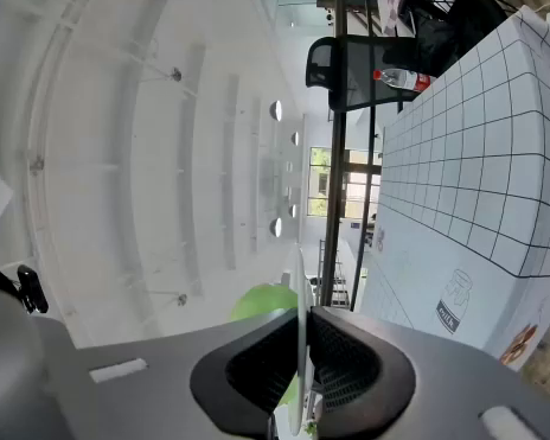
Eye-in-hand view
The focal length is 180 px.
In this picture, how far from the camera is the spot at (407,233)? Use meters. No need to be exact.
0.51m.

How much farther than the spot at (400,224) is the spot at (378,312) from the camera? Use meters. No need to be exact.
0.12m.

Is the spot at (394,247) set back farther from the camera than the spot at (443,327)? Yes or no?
Yes.

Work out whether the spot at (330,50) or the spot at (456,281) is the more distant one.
The spot at (330,50).

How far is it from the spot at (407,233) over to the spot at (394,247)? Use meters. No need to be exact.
0.12m.

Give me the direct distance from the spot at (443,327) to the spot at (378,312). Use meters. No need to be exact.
0.47m.

